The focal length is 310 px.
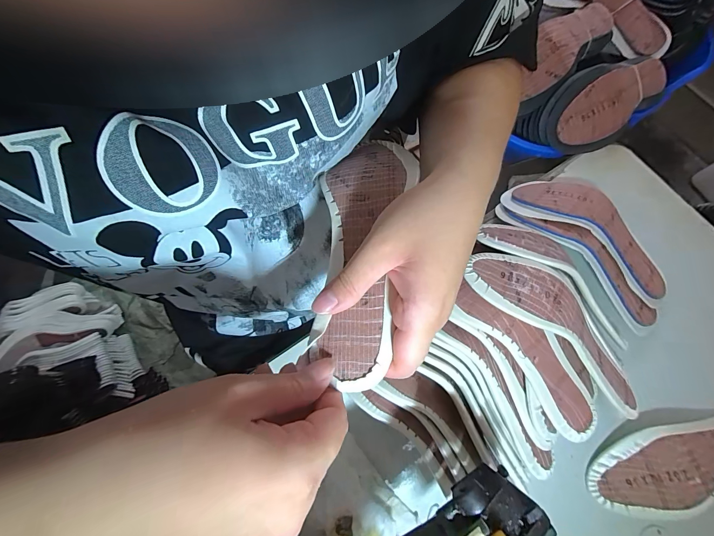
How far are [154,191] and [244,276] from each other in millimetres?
106

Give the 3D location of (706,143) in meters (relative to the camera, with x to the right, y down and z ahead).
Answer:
(1.492, -0.529, 1.345)

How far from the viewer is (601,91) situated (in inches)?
17.57

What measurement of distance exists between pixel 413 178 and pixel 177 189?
0.507ft

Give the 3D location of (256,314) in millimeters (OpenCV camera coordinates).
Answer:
(-108, 50, 339)

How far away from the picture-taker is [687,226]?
431 millimetres

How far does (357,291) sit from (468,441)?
236mm

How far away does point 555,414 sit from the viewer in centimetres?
29.2

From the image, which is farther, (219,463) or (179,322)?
(179,322)

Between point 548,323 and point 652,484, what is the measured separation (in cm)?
21.5

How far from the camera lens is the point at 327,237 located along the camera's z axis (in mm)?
304

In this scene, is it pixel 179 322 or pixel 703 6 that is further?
pixel 703 6

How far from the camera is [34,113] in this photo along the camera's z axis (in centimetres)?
12.7

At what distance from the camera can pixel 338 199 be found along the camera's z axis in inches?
9.23

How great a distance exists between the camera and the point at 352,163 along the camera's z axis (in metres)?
0.259

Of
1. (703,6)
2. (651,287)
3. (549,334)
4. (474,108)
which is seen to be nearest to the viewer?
(474,108)

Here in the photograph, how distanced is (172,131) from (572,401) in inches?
15.23

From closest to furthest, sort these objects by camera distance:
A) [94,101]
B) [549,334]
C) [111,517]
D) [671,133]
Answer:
1. [111,517]
2. [94,101]
3. [549,334]
4. [671,133]

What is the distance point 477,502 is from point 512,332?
0.485 feet

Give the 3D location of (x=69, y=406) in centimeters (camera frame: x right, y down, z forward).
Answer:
(-72.2, 34.7, 79.2)

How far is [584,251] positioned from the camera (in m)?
0.378

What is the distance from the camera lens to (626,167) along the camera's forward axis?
46.3 cm

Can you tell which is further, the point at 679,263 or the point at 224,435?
the point at 679,263
